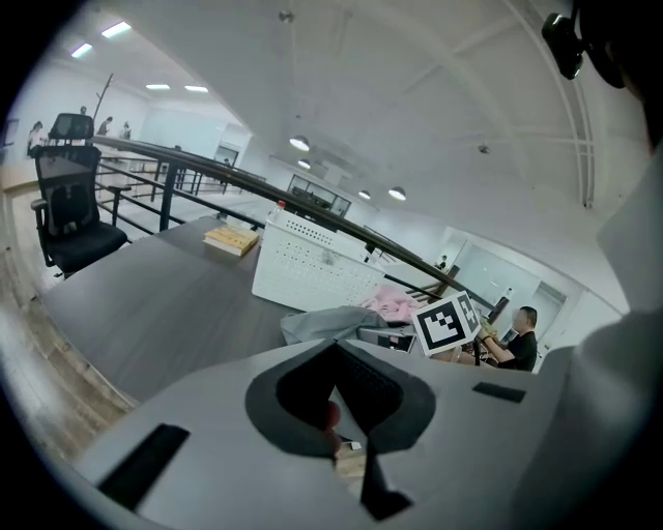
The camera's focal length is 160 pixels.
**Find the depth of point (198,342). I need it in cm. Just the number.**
22

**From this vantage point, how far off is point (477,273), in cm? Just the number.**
368

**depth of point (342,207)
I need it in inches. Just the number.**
263

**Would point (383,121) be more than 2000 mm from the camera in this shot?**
yes

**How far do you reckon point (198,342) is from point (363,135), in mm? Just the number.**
4989

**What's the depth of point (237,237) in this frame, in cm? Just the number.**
60

